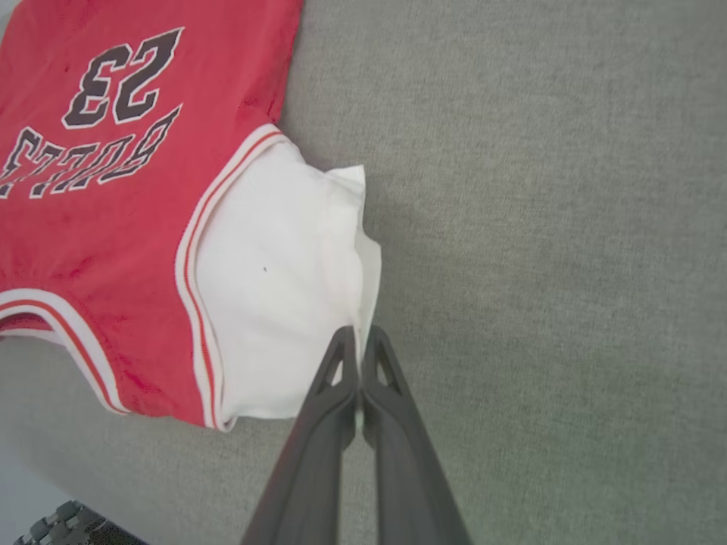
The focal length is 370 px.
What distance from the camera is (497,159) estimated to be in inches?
7.02

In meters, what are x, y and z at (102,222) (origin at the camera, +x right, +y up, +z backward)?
(-0.155, 0.030, -0.220)

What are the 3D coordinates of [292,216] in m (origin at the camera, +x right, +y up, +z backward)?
(-0.031, 0.025, -0.166)

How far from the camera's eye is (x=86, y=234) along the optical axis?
22.0 centimetres

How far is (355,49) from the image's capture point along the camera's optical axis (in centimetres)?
22.5

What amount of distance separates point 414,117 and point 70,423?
10.98 inches

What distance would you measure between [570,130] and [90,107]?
0.319 meters

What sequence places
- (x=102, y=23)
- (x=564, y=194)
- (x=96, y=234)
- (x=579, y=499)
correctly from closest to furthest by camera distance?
1. (x=579, y=499)
2. (x=564, y=194)
3. (x=96, y=234)
4. (x=102, y=23)

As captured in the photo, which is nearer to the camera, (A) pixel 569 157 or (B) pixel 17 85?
(A) pixel 569 157

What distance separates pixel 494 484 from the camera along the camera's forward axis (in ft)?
0.476

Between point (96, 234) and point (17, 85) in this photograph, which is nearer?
point (96, 234)

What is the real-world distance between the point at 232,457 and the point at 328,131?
18.1 cm

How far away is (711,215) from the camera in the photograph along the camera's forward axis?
0.483 feet

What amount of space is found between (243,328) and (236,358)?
1.5 cm

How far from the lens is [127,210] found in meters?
0.217

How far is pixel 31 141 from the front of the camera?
0.930 ft

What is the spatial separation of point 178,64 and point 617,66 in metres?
0.259

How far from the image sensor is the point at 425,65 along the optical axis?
0.206 m

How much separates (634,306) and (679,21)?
0.139 m

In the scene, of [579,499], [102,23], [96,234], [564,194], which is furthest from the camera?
[102,23]

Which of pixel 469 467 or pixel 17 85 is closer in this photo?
pixel 469 467

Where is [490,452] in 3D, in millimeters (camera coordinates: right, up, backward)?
(53, -74, -149)

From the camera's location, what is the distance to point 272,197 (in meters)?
0.176
